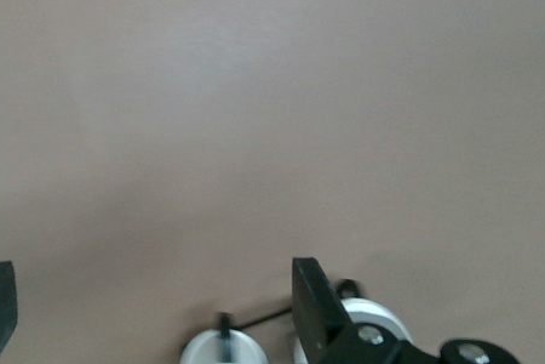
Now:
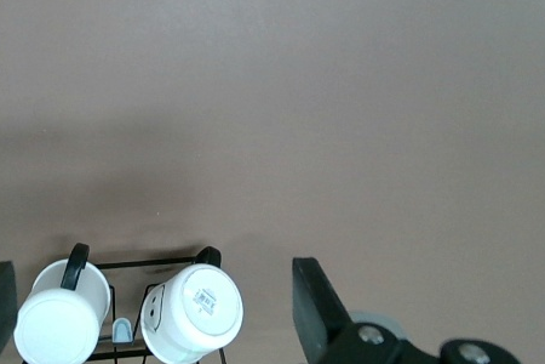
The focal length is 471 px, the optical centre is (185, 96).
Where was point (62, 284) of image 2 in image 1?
[219, 358]
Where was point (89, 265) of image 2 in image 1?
[233, 332]
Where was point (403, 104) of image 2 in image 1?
[487, 83]
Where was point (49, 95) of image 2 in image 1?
[142, 173]
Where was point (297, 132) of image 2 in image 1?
[390, 141]
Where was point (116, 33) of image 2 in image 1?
[190, 96]
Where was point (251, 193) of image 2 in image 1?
[363, 214]
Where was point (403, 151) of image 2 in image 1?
[502, 128]
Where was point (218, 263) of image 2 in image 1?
[358, 294]
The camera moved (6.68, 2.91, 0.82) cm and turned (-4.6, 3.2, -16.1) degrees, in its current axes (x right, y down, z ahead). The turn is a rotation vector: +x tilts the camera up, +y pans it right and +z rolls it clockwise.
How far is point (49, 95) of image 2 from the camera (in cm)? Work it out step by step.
Same point in image 1: (142, 173)
Lens distortion: small
With the camera's turn undone = (142, 173) rotated by (4.6, -3.2, 16.1) degrees = (102, 117)
Shift in x = 102 - 49 = 53 px
Pixels from centre = 102 - 185 = -83 px
Depth = (focal length × move right - pixels from centre × move ahead) / shift = (471 × 6.68 - (-83) × 0.82) / 53 = (3146.28 - (-68.06)) / 53 = 3214.34 / 53 = 60.6 cm
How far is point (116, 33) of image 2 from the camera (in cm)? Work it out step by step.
Same point in image 1: (190, 96)
Lens distortion: small
With the camera's turn undone = (190, 96) rotated by (4.6, -3.2, 16.1) degrees = (169, 56)
Shift in x = 169 - 116 = 53 px
Pixels from centre = 169 - 185 = -16 px
Depth = (focal length × move right - pixels from centre × move ahead) / shift = (471 × 6.68 - (-16) × 0.82) / 53 = (3146.28 - (-13.12)) / 53 = 3159.4 / 53 = 59.6 cm
